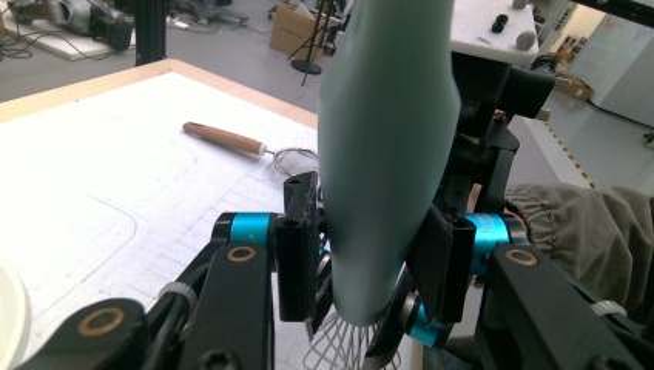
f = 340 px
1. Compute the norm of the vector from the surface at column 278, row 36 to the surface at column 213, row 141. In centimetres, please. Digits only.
281.9
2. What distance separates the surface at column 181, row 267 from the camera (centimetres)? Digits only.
30.0
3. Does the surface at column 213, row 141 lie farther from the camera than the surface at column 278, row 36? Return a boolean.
False
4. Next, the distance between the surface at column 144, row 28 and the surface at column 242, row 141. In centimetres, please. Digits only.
109.4
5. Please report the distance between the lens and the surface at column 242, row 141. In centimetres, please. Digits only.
45.4
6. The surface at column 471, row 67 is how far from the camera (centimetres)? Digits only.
12.6
